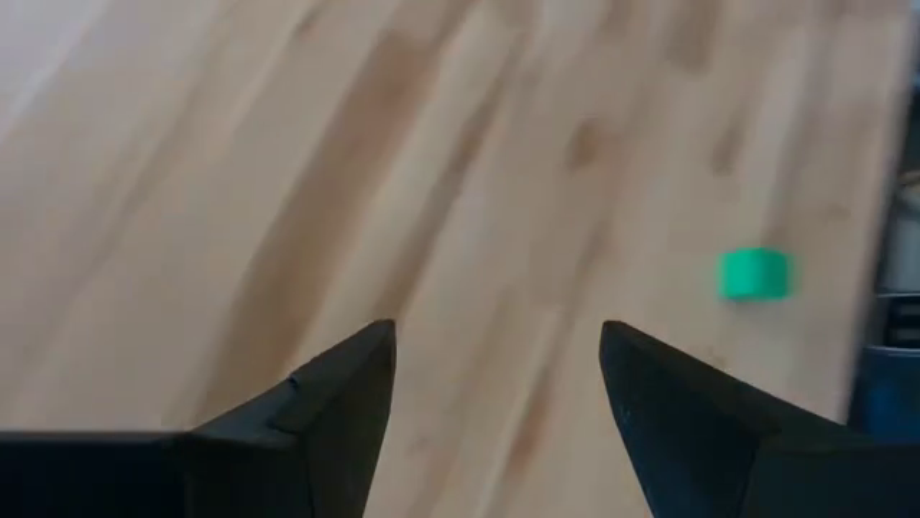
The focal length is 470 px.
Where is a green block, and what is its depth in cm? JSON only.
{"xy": [755, 268], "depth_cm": 30.3}
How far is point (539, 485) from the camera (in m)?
0.27
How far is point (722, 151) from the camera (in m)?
0.34
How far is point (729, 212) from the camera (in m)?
0.34
